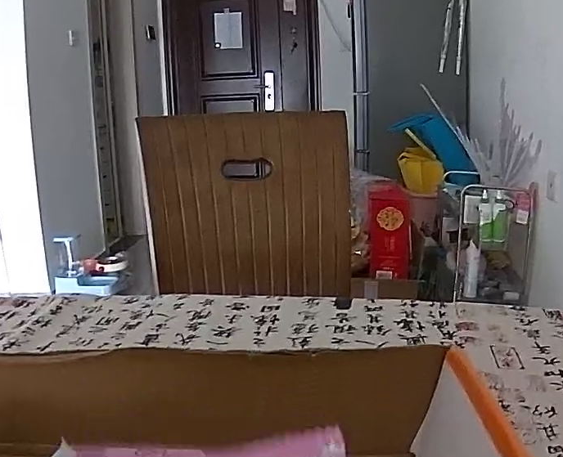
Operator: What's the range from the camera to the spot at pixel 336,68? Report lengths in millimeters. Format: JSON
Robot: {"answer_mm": 4497}
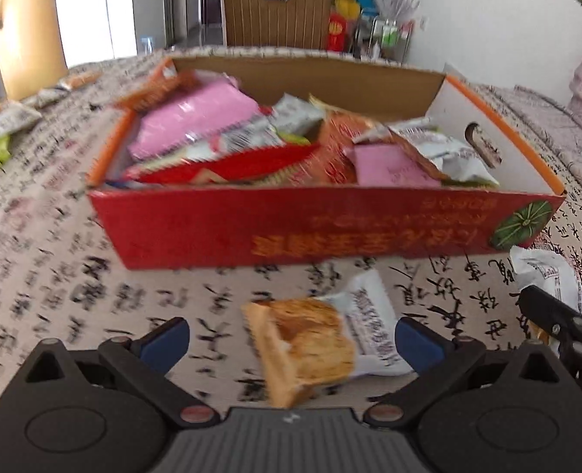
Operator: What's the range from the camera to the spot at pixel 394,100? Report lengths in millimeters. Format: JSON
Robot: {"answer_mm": 344}
